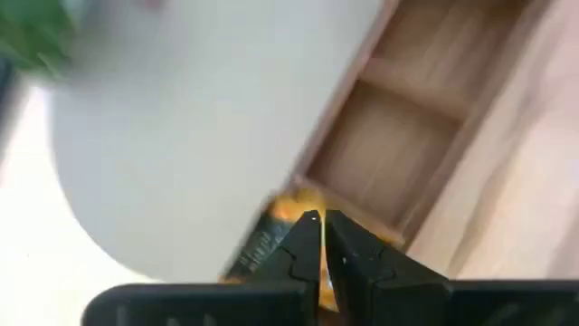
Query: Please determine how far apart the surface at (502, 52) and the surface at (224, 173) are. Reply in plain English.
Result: The estimated distance from the surface at (224, 173) to the surface at (502, 52) is 22.3 cm.
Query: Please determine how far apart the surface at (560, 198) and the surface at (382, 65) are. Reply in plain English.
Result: The estimated distance from the surface at (382, 65) to the surface at (560, 198) is 14.1 cm.
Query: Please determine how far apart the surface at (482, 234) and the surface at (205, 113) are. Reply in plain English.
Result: The estimated distance from the surface at (205, 113) to the surface at (482, 234) is 23.5 cm.
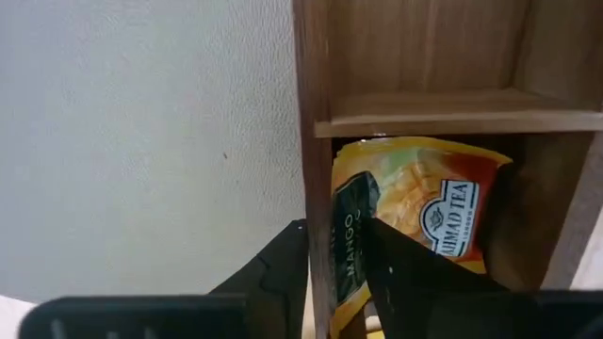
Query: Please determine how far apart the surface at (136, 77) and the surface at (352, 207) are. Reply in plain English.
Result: The estimated distance from the surface at (352, 207) to the surface at (136, 77) is 10.5 cm.
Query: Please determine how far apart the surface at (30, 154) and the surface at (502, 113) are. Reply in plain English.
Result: The estimated distance from the surface at (502, 113) to the surface at (30, 154) is 20.3 cm.
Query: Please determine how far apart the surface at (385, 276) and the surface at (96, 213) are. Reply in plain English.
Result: The estimated distance from the surface at (96, 213) to the surface at (385, 276) is 15.7 cm.
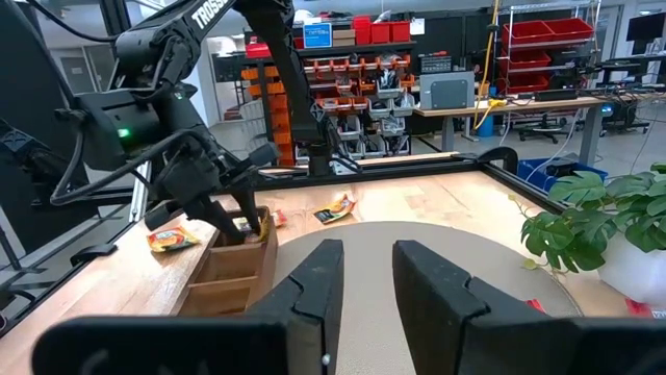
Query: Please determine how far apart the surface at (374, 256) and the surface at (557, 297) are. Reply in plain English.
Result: The estimated distance from the surface at (557, 297) to the surface at (374, 256) is 21.1 cm.
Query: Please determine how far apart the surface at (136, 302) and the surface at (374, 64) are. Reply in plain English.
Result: The estimated distance from the surface at (374, 64) to the surface at (136, 302) is 199.5 cm.
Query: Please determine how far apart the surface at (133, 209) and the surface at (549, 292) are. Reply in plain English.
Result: The estimated distance from the surface at (549, 292) to the surface at (133, 209) is 70.2 cm.
